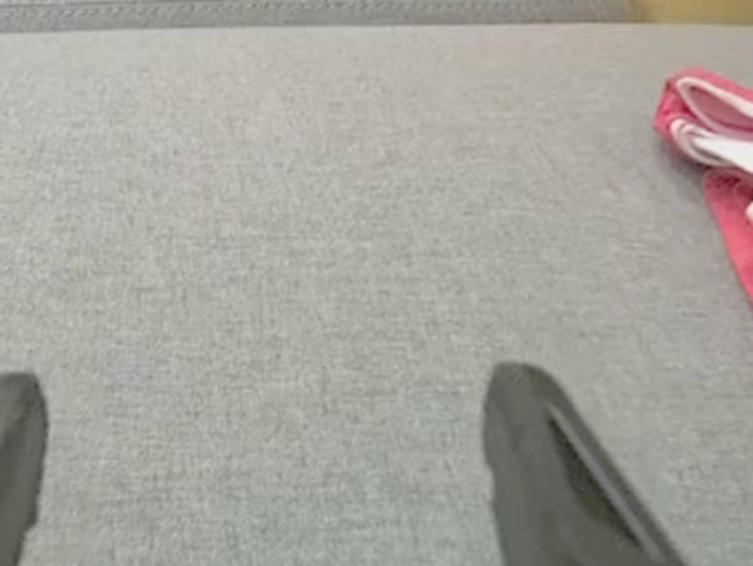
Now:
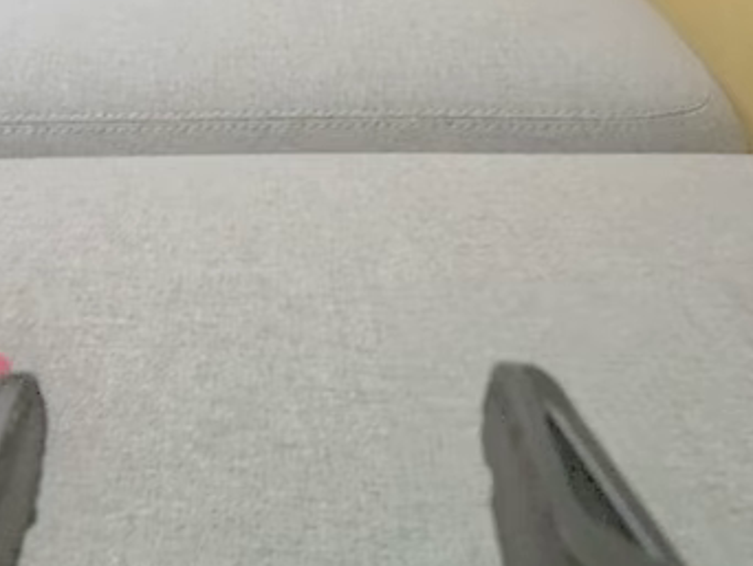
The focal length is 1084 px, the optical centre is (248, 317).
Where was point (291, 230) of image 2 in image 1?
[162, 92]
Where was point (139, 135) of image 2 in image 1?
[24, 20]
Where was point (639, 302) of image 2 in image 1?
[506, 152]
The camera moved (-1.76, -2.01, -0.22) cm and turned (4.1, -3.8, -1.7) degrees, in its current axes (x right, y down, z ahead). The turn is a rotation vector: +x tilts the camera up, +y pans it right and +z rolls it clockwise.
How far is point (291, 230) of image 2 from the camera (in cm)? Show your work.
In image 1: (162, 92)
Lens distortion: small
With the camera's turn undone = (162, 92) rotated by (-4.1, 3.8, 1.7) degrees = (240, 171)
Parallax in y = 171 - 230 = -59 px
Pixels from centre = 171 - 317 = -146 px
Depth = (focal length × move down - pixels from centre × move ahead) / parallax = (1084 × (-2.01) - (-146) × (-0.22)) / (-59) = (-2178.84 - 32.12) / (-59) = -2210.96 / (-59) = 37.5 cm
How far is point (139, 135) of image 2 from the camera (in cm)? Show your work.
In image 1: (24, 20)
Lens distortion: small
With the camera's turn undone = (24, 20) rotated by (-4.1, 3.8, 1.7) degrees = (109, 99)
Parallax in y = 99 - 135 = -36 px
Pixels from centre = 99 - 317 = -218 px
Depth = (focal length × move down - pixels from centre × move ahead) / parallax = (1084 × (-2.01) - (-218) × (-0.22)) / (-36) = (-2178.84 - 47.96) / (-36) = -2226.8 / (-36) = 61.9 cm
